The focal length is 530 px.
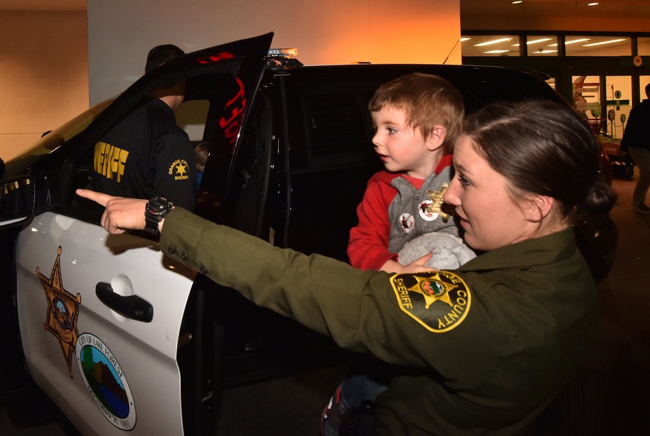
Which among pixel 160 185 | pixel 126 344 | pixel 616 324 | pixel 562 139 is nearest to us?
pixel 562 139

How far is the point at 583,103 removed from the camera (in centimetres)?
1314

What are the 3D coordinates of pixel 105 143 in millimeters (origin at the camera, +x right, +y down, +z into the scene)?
(-762, -257, 1826)

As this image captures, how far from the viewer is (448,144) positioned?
1.75m

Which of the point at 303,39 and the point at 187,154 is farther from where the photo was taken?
the point at 303,39

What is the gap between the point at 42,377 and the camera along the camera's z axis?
186 cm

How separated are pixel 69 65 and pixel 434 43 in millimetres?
7651

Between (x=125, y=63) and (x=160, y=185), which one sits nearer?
(x=160, y=185)

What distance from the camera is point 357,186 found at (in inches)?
82.7

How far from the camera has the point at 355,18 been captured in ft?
21.2

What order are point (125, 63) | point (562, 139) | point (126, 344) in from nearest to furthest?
1. point (562, 139)
2. point (126, 344)
3. point (125, 63)

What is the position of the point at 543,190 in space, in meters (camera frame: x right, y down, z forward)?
(0.38, -0.05, 0.93)

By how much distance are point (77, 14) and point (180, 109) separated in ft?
27.6

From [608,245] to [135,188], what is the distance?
7.04ft

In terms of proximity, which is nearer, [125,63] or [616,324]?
[616,324]

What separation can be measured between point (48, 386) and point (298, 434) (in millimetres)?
1066

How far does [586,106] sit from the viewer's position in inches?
520

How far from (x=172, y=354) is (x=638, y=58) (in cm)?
1508

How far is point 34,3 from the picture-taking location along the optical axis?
9680 mm

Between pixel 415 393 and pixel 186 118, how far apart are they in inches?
129

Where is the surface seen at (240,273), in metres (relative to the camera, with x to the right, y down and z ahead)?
(-0.15, 0.10, 0.93)

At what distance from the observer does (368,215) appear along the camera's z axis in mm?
1750

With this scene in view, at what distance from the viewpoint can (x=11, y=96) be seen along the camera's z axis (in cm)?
1055
